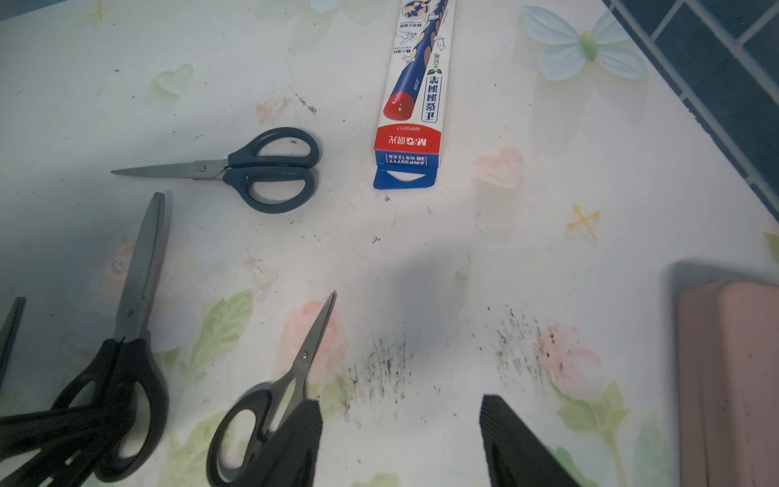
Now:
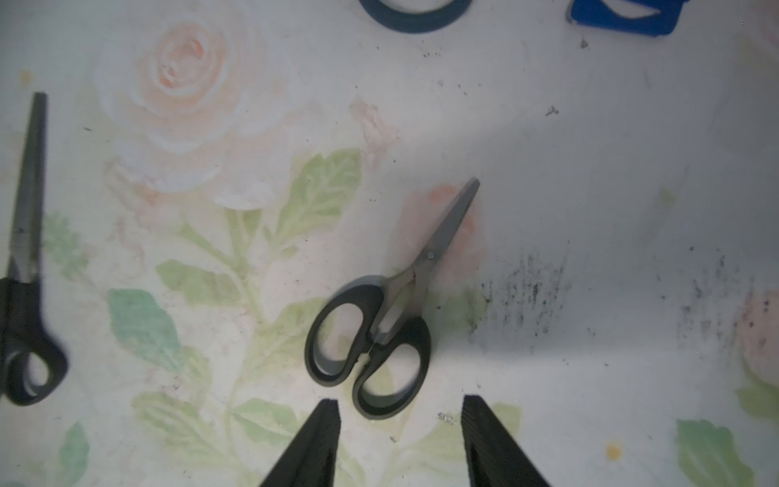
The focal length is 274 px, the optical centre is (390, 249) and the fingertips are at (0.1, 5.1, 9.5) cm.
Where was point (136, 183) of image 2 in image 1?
[83, 348]
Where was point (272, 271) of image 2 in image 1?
[185, 397]
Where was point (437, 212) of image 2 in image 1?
[308, 321]
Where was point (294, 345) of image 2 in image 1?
[202, 461]
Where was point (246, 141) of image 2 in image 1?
[170, 300]
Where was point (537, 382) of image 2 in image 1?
[405, 445]
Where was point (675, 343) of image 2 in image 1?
[500, 383]
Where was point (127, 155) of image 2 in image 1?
[79, 328]
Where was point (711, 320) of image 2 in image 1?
[519, 358]
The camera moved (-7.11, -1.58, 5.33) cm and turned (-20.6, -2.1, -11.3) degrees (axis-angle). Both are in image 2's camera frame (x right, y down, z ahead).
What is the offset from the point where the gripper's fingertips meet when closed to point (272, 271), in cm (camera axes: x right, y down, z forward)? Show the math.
Same point in image 1: (185, 397)
Lens distortion: small
Corrected for the turn = (185, 397) rotated by (20.6, 2.1, 11.3) degrees = (205, 249)
Disparity in x = 205 − 272 = -67 px
Pixels from centre = 205 − 390 = -185 px
Depth = (focal length × move right − pixels from centre × move ahead) / disparity = (274 × (-7.11) − (-185) × 5.33) / (-67) = (-1948.14 − (-986.05)) / (-67) = -962.09 / (-67) = 14.4 cm
Right of the camera = (x − centre x) × depth / focal length = (272 − 390) × 14.4 / 274 = -6.2 cm
Down from the camera = (y − centre y) × depth / focal length = (271 − 249) × 14.4 / 274 = 1.2 cm
Offset = (right, down, depth) − fingertips = (-6.2, 1.2, 14.4) − (0.1, 5.1, 9.5) = (-6.3, -3.9, 4.9) cm
Between the fingers? no
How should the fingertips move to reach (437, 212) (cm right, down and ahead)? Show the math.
Same point in image 1: (308, 321)
Lens distortion: small
Corrected for the turn = (308, 321) rotated by (20.6, 2.1, 11.3) degrees = (318, 205)
Disparity in x = 318 − 437 = -119 px
Pixels from centre = 318 − 390 = -72 px
Depth = (focal length × move right − pixels from centre × move ahead) / disparity = (274 × (-7.11) − (-72) × 5.33) / (-119) = (-1948.14 − (-383.76)) / (-119) = -1564.38 / (-119) = 13.1 cm
Right of the camera ≈ 2.3 cm
Down from the camera ≈ -1.6 cm
Offset = (right, down, depth) − fingertips = (2.3, -1.6, 13.1) − (0.1, 5.1, 9.5) = (2.2, -6.7, 3.6) cm
Between the fingers? no
